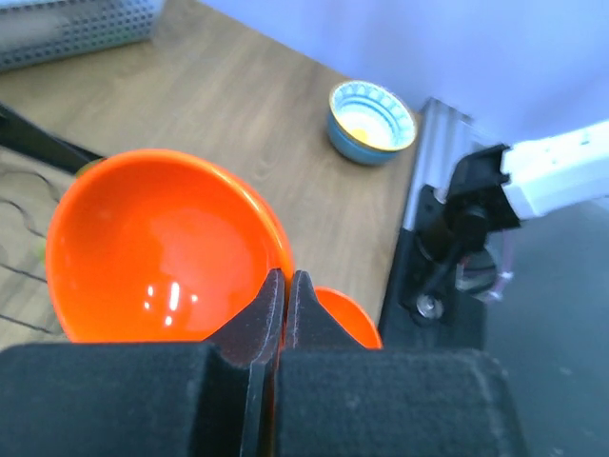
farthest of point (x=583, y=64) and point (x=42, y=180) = Point (x=583, y=64)
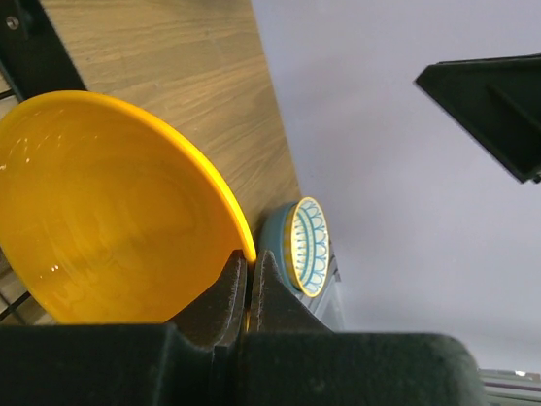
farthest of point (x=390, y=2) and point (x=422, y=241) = Point (x=422, y=241)
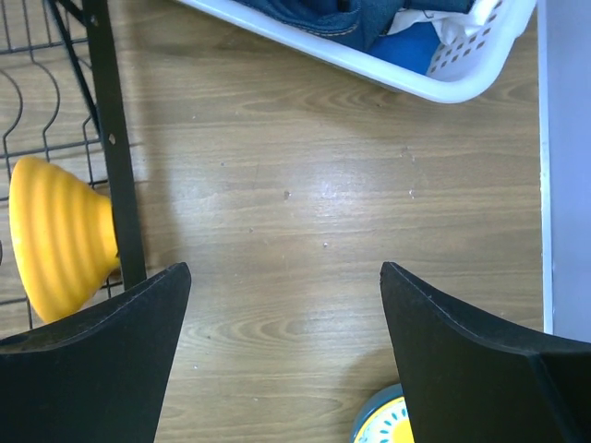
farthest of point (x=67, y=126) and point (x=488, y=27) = Point (x=67, y=126)
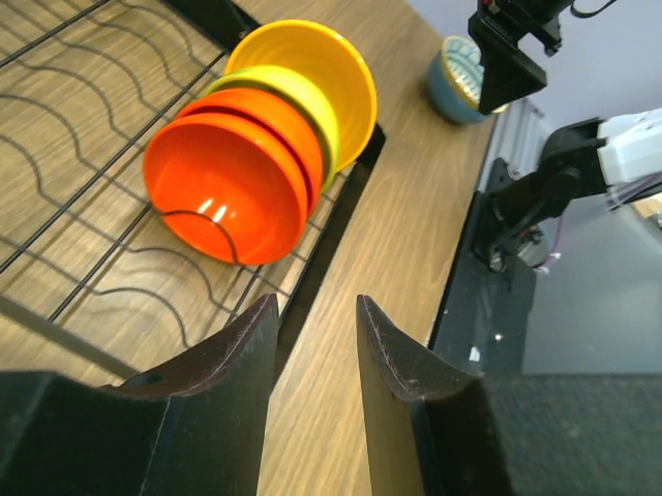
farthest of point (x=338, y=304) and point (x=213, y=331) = Point (x=338, y=304)
